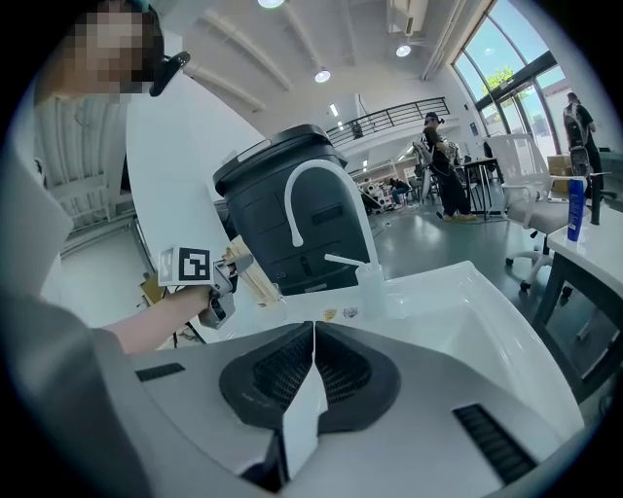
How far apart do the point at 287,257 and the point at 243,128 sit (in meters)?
2.770

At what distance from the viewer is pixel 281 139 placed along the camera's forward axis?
0.401 metres

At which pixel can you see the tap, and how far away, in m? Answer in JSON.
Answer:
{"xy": [332, 166], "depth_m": 0.238}

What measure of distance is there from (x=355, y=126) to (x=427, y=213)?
155.33 inches

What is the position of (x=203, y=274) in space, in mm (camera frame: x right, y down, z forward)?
(-181, 41, 206)

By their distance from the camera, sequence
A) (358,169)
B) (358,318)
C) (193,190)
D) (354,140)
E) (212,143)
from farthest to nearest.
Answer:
(358,169)
(354,140)
(212,143)
(193,190)
(358,318)

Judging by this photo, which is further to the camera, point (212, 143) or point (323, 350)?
point (212, 143)

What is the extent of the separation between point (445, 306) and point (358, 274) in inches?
7.50

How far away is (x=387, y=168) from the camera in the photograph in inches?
175.73

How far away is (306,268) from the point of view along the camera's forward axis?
583 mm

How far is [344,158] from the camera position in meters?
0.577

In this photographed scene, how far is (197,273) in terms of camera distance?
0.647 ft

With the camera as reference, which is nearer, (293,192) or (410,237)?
(293,192)

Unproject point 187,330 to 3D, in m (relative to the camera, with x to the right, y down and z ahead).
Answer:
(-0.589, 0.373, 0.503)

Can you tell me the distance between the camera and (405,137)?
3701 mm

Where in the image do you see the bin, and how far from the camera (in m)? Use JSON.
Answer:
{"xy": [262, 207], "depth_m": 0.526}

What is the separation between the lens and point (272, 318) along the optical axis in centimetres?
41.4

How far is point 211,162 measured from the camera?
1403 mm

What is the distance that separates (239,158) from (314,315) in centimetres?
55.6
